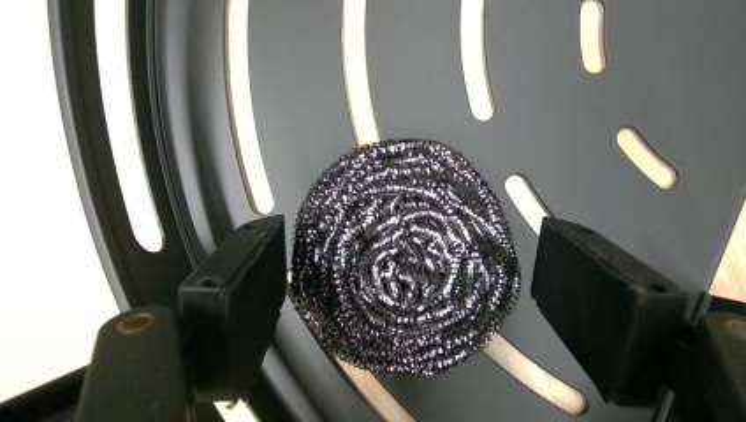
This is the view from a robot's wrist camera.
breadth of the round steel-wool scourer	5 cm
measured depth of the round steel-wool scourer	9 cm
